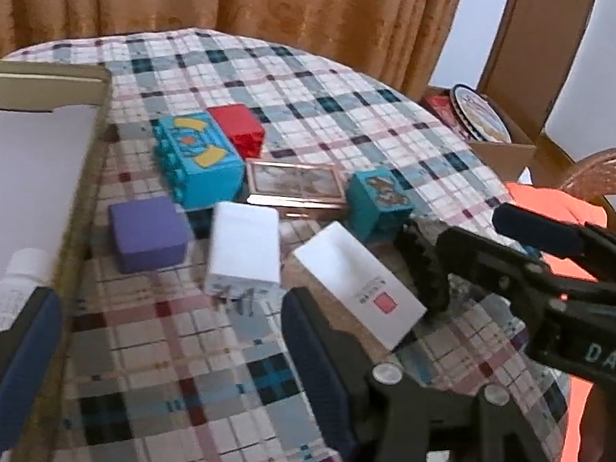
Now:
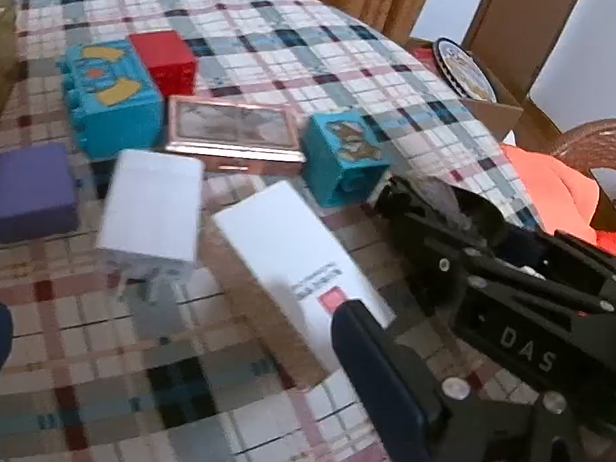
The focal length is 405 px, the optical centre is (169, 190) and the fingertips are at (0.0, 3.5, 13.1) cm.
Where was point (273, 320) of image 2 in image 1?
[341, 321]
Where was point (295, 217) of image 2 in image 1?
[353, 249]
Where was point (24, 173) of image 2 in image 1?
[141, 219]
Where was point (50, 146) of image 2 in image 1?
[154, 198]
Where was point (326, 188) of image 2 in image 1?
[366, 228]
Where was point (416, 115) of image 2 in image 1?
[434, 166]
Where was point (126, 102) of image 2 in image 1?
[217, 165]
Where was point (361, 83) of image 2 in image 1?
[389, 142]
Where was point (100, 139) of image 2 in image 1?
[197, 194]
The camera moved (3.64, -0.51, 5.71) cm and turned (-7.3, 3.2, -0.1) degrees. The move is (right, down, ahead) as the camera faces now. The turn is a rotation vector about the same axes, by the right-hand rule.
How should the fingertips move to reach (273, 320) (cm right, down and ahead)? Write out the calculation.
In image 1: (341, 321)
Lens distortion: too large to triangulate
Depth ≈ 13.9 cm
Right of the camera ≈ 3.8 cm
Down from the camera ≈ 4.8 cm
From the fingertips = (right, down, depth) - fingertips = (3.8, 4.8, 13.9) - (0.0, 3.5, 13.1) = (3.8, 1.3, 0.8) cm
Between the fingers? maybe
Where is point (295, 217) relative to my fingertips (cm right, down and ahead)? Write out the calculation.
In image 1: (353, 249)
Lens distortion: too large to triangulate
Depth ≈ 15.9 cm
Right of the camera ≈ 5.1 cm
Down from the camera ≈ 1.1 cm
From the fingertips = (right, down, depth) - fingertips = (5.1, 1.1, 15.9) - (0.0, 3.5, 13.1) = (5.1, -2.4, 2.8) cm
Between the fingers? no
